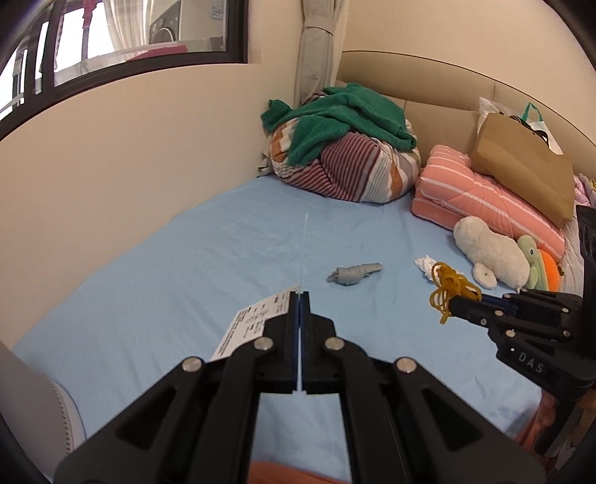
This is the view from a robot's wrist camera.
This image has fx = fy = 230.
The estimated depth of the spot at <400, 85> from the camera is 85 centimeters.
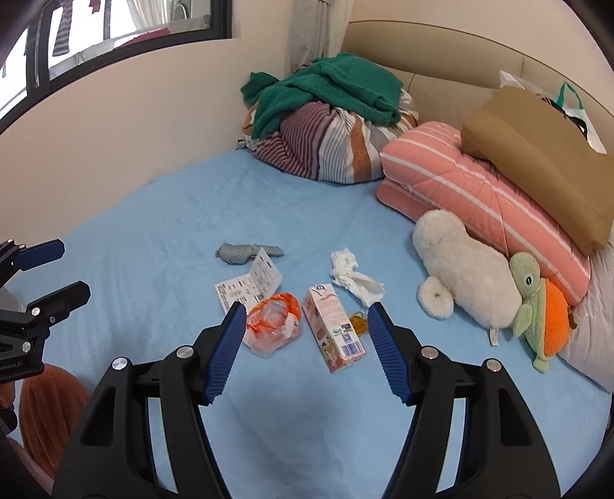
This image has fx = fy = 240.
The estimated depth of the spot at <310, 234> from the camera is 50 centimeters.
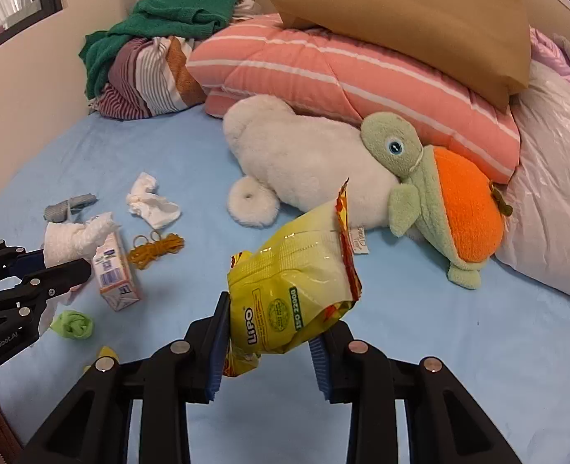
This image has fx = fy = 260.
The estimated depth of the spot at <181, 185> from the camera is 38 centimeters.
